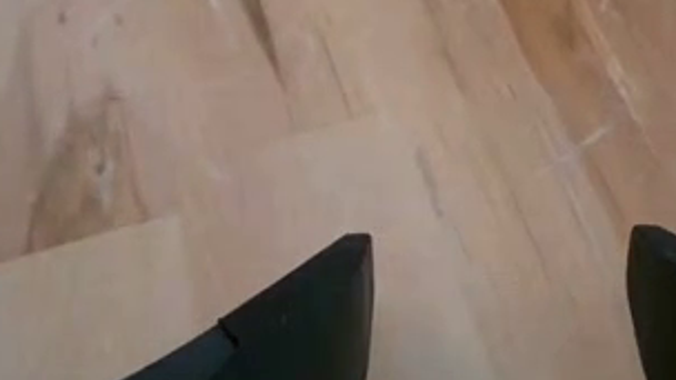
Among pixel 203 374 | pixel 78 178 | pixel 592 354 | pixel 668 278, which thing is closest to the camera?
pixel 203 374

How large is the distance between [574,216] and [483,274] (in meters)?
0.021

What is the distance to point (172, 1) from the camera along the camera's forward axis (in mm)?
159

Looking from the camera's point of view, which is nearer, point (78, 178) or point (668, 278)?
point (668, 278)

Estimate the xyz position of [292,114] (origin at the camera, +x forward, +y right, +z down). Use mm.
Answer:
(144, -8, -15)

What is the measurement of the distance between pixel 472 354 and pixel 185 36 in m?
0.087

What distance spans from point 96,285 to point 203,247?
0.019m

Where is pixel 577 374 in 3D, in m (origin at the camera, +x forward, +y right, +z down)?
(0.117, 0.039, 0.030)

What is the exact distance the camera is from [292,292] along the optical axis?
84 mm

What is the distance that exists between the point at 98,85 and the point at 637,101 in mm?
108

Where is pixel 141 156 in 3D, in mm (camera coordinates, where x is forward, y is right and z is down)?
(143, -36, -7)

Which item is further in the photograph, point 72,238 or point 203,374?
point 72,238

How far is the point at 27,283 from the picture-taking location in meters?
0.134

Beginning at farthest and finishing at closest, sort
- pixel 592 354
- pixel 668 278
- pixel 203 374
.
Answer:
pixel 592 354, pixel 668 278, pixel 203 374

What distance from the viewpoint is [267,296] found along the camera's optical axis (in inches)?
3.31

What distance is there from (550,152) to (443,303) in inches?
1.43

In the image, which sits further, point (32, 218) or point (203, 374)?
point (32, 218)

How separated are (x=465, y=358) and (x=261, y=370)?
6.1 centimetres

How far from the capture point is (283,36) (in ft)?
0.499

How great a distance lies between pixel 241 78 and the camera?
149 millimetres

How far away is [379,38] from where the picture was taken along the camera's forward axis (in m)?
0.150

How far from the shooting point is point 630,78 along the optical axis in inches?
5.51

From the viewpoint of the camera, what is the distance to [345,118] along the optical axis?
14.2 cm
